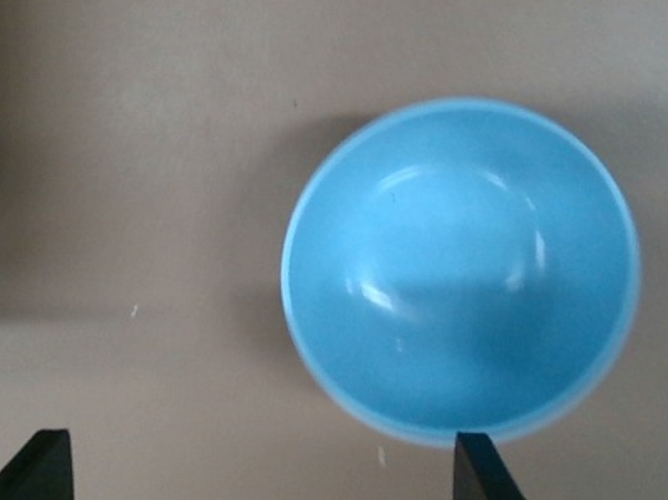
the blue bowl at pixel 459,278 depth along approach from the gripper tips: 12.8 cm
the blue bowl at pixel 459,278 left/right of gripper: right
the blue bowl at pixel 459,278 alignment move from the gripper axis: right: 8.0 cm / up: 2.8 cm
